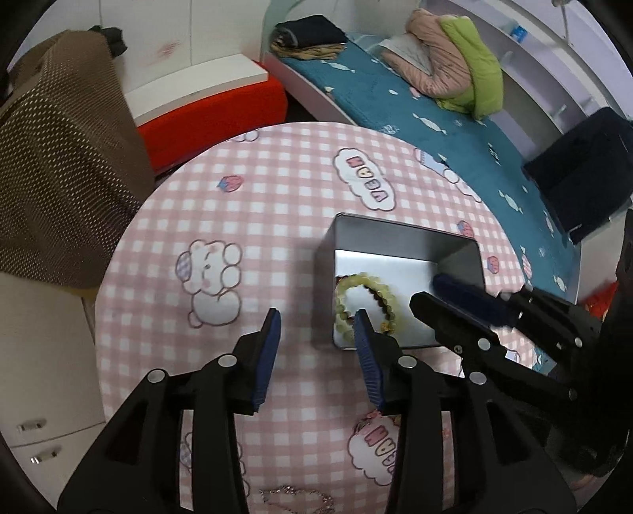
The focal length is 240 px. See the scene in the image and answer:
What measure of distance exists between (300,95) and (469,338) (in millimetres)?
1125

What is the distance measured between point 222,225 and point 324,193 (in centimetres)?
11.1

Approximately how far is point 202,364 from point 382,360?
159mm

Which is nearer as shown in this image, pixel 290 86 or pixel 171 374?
pixel 171 374

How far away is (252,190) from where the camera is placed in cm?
23.9

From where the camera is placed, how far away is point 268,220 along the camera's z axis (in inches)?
9.08

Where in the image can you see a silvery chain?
(292,494)

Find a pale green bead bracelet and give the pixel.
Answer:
[342,304]

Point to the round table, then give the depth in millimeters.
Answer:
[277, 205], 239 millimeters

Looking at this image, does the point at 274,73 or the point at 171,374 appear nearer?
the point at 171,374

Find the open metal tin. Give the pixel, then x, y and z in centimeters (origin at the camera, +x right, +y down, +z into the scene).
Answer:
(399, 245), at (7.6, -0.9, 21.4)

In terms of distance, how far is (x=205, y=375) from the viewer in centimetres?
6.7

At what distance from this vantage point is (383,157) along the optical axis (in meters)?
0.30

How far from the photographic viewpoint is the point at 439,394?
0.197 feet

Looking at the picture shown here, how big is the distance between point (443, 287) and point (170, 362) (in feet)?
0.72

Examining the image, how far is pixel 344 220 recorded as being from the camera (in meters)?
0.18

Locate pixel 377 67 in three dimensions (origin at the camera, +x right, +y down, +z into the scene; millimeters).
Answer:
(325, -993, 979)

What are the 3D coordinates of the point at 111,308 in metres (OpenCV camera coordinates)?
(-0.195, 0.052, 0.166)

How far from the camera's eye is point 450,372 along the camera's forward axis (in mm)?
211

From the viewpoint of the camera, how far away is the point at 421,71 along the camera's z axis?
0.89m

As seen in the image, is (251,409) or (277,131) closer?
(251,409)
